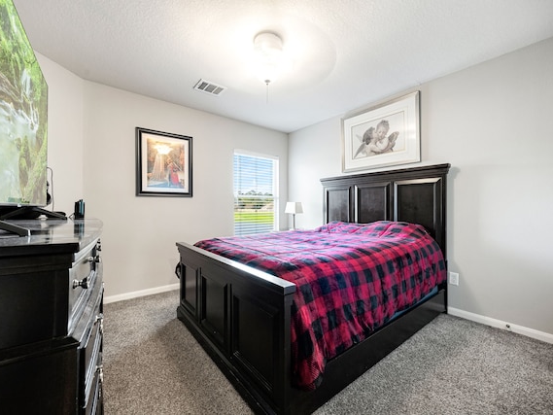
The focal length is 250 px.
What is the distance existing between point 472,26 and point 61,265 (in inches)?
117

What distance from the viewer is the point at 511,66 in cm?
229

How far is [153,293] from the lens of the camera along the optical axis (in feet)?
10.6

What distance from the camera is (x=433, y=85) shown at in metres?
2.80

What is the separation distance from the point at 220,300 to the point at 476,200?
2632 mm

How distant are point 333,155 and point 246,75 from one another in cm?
187

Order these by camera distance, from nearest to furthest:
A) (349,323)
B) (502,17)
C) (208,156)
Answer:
(349,323) < (502,17) < (208,156)

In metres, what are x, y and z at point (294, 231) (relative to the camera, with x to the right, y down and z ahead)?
(0.25, 0.32, 3.32)

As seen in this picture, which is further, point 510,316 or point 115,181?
point 115,181

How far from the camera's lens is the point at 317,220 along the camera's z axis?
4.22 metres

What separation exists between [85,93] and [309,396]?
11.8 ft

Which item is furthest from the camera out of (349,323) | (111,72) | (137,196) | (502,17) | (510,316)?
(137,196)

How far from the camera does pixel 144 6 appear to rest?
1.81 m

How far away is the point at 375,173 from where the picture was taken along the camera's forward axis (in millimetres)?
3210

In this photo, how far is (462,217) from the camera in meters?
2.58

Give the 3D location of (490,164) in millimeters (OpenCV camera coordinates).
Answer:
(2101, -420, 2400)

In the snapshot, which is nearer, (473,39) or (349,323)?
(349,323)

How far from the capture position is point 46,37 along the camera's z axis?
2156 millimetres

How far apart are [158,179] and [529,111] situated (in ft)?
13.2

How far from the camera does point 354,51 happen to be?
230 centimetres

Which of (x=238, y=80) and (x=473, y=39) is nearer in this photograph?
(x=473, y=39)

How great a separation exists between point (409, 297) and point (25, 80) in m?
2.77

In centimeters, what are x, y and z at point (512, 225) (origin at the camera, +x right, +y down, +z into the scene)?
(219, 17, 227)
